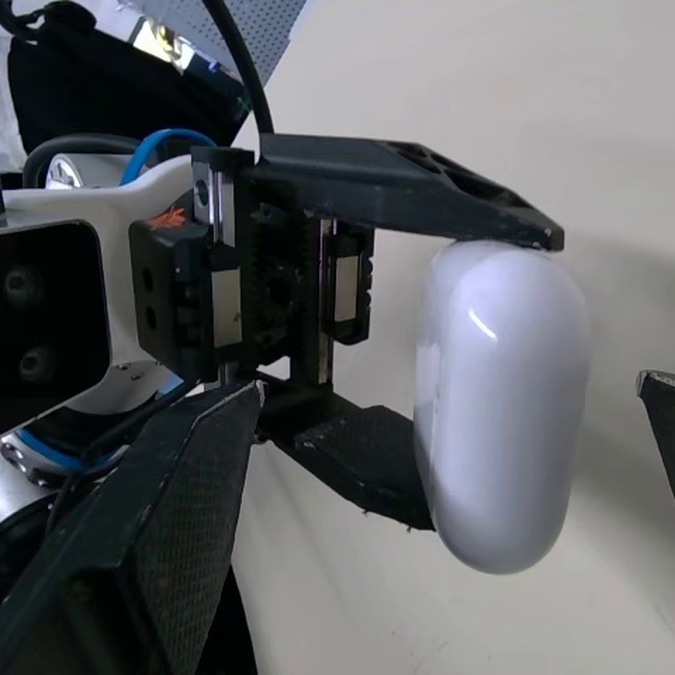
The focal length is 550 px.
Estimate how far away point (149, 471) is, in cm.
6.6
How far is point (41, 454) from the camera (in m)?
0.27
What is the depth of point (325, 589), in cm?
25.2
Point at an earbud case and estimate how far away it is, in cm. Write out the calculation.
Position in the image: (504, 408)
Edge pixels: (482, 571), (514, 247)
Span in pixels = √((514 − 482)² + (571 − 247)²) = 326 px
Real span ≈ 5.1 cm
Distance from the camera = focal length × real span / span in pixels = 550 × 5.1 / 326 = 8.6 cm
